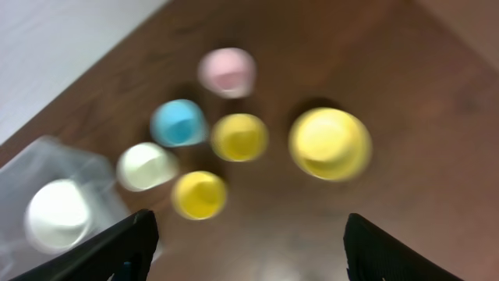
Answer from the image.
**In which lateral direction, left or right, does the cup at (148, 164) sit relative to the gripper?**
left

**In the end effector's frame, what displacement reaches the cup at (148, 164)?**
left: 182 mm, down: 160 mm and forward: 326 mm

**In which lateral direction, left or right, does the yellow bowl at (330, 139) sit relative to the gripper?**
right

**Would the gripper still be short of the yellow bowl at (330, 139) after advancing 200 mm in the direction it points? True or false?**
true

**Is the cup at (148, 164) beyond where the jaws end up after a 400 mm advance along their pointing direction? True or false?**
false

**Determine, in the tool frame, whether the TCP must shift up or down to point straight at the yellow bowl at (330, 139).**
down

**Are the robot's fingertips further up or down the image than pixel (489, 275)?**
up

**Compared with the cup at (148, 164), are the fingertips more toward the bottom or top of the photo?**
bottom

